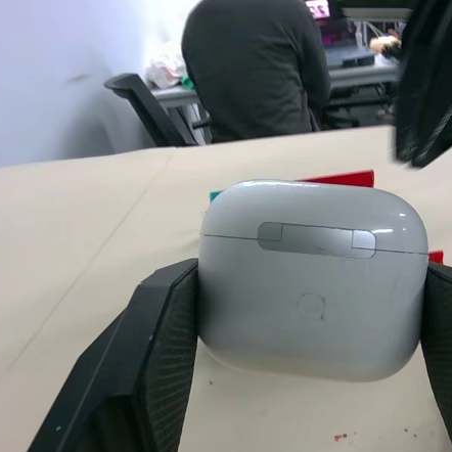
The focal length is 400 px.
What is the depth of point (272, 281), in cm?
8.7
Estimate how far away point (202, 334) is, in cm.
9.3
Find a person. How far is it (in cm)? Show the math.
Location: (255, 68)
Endpoints: (188, 74), (325, 58)
Apparent span = sqrt((325 - 188)**2 + (74 - 58)**2) = 138 px
Actual span ~ 35.3 cm
Distance from the camera = focal length * actual span / apparent span = 400 * 35.3 / 138 = 102.3 cm
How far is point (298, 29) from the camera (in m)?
0.94
